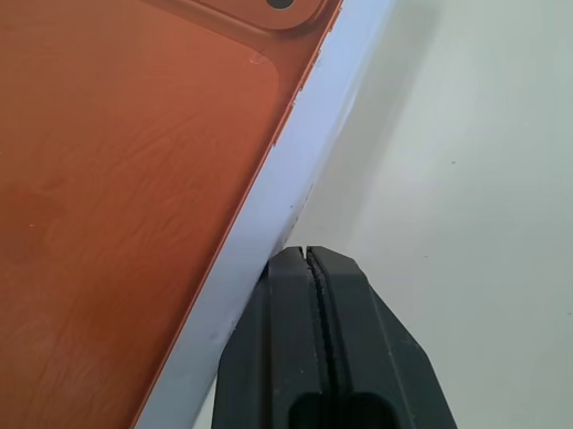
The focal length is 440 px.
**Compute the depth of the lid at [282, 182] in camera coordinates. Give it in centimeters. Digits only.**
9.4

**Next: point [208, 64] or point [211, 336], which is closer to the camera?**
point [211, 336]

**How much distance separates the camera from point [336, 97] (centimeters)? Digits only.**
9.9

